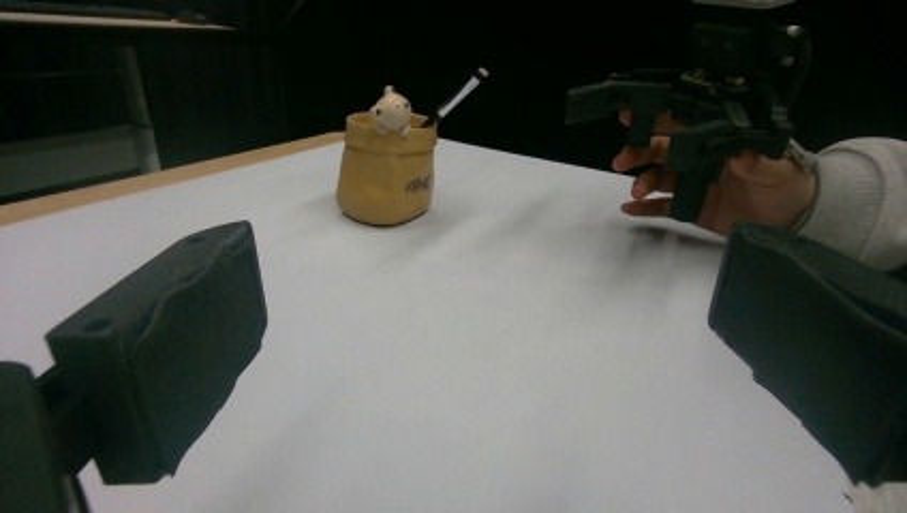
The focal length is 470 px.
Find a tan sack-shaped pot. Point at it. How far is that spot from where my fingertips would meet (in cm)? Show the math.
Where the fingertips would meet: pixel (495, 264), depth ≈ 11.2 cm
Tan sack-shaped pot: pixel (386, 180), depth ≈ 36.2 cm
Forward = object depth − fingertip depth = 36.2 − 11.2 = 25.0 cm
Right of the fingertips ≈ -6.3 cm
Down from the fingertips ≈ -6.1 cm
Distance = √(forward² + right² + down²) = √(25.0² + (-6.3)² + (-6.1)²) = 26.5 cm
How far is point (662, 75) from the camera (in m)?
0.36
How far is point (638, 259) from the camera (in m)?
0.37
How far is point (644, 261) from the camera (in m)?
0.36
